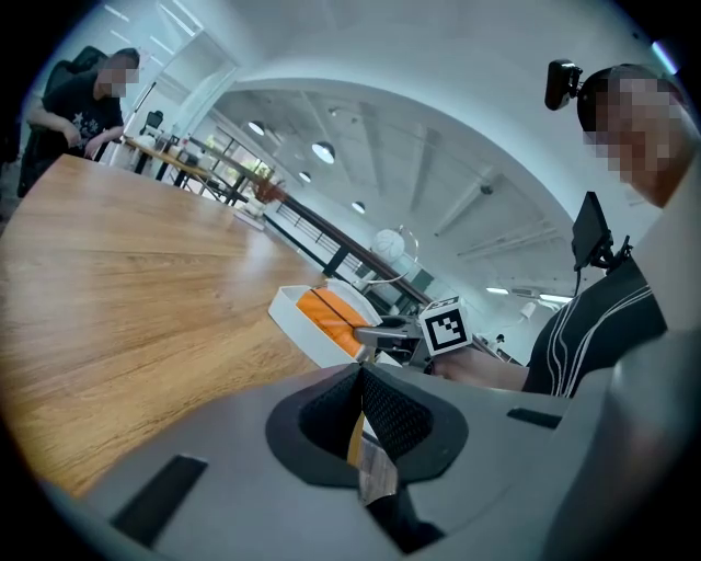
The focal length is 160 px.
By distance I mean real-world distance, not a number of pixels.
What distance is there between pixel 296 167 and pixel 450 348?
24.023 feet

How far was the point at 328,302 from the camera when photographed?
12.82 inches

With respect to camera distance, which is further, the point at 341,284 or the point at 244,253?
the point at 244,253

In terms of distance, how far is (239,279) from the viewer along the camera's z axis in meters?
0.341

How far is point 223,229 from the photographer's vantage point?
483 millimetres

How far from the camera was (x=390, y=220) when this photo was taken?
6.065 meters

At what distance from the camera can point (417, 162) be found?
3.351 metres

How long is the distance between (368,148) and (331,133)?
1.237m

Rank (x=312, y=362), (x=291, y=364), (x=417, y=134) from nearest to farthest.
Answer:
(x=291, y=364)
(x=312, y=362)
(x=417, y=134)

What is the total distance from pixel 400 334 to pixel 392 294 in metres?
6.345

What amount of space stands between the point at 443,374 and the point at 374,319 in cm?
16.0

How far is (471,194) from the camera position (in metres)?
2.942

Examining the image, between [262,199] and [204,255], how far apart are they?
2.030ft

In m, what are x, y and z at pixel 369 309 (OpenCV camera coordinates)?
(0.029, 0.056, 0.320)

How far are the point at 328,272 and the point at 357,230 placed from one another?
19.050 ft

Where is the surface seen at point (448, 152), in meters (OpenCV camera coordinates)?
(1.761, -2.419, 2.414)

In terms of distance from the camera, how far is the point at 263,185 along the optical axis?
0.718 meters

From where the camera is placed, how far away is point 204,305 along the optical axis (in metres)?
0.218

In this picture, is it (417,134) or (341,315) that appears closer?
(341,315)

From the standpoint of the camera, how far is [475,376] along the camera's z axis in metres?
0.215

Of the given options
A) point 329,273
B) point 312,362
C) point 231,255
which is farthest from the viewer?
point 329,273

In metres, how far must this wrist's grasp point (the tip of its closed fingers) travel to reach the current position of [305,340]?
0.217

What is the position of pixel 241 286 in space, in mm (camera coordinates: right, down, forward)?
(-255, 12, 330)

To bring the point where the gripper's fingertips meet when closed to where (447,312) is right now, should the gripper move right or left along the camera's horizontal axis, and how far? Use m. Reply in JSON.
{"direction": "right", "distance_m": 0.125}

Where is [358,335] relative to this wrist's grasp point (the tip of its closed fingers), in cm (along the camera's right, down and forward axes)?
(-0.1, 4.5, 17.8)

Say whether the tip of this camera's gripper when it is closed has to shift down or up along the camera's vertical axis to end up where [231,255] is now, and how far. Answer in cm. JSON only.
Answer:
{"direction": "up", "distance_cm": 12.4}

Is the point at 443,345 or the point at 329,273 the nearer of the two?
the point at 443,345
